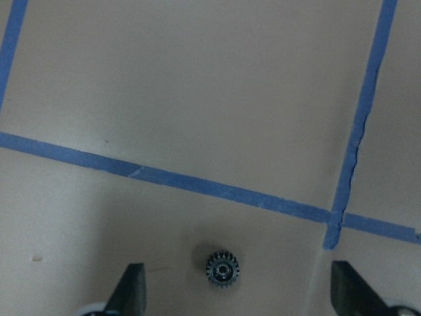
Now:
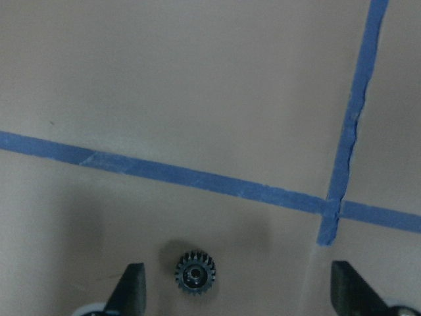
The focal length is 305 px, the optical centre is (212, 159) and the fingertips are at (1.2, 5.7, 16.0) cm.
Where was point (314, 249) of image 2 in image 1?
[319, 252]
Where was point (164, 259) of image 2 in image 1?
[196, 257]
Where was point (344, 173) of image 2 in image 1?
[346, 190]
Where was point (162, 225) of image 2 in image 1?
[195, 229]
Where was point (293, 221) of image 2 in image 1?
[303, 228]
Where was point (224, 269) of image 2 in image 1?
[245, 267]
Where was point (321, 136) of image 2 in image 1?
[328, 159]
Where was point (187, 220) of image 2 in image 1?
[216, 226]
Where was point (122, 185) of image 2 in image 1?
[163, 195]
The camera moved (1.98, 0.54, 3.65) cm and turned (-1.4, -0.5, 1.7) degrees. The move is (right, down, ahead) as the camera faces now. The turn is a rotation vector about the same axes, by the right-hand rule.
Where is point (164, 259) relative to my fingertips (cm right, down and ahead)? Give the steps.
Same point in image 1: (196, 257)
Lens distortion: small
Without the rotation = (196, 257) rotated by (1.4, 0.5, -1.7) degrees = (202, 249)
Disparity in x = 202 - 164 = 38 px
Pixels from centre = 202 - 212 = -10 px
Depth = (focal length · move right - pixels from centre · move ahead) / disparity = (305 · 1.98 - (-10) · 3.65) / 38 = (603.9 - (-36.5)) / 38 = 640.4 / 38 = 16.9 cm
Right of the camera = (x - centre x) · depth / focal length = (164 - 212) · 16.9 / 305 = -2.7 cm
Down from the camera = (y - centre y) · depth / focal length = (259 - 159) · 16.9 / 305 = 5.5 cm
From the fingertips = (right, down, depth) - fingertips = (-2.7, 5.5, 16.9) - (1.2, 5.7, 16.0) = (-3.9, -0.2, 0.9) cm
Is that point where the fingertips would close? maybe
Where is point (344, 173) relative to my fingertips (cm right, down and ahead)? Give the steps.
Same point in image 1: (346, 190)
Lens distortion: small
Without the rotation = (346, 190) rotated by (1.4, 0.5, -1.7) degrees = (350, 179)
Disparity in x = 350 - 344 = 6 px, too small to triangulate
Depth by eye ≈ 17.1 cm
Right of the camera = (x - centre x) · depth / focal length = (344 - 212) · 17.1 / 305 = 7.4 cm
Down from the camera = (y - centre y) · depth / focal length = (173 - 159) · 17.1 / 305 = 0.8 cm
From the fingertips = (right, down, depth) - fingertips = (7.4, 0.8, 17.1) - (1.2, 5.7, 16.0) = (6.2, -4.9, 1.1) cm
Is that point where the fingertips would close? no
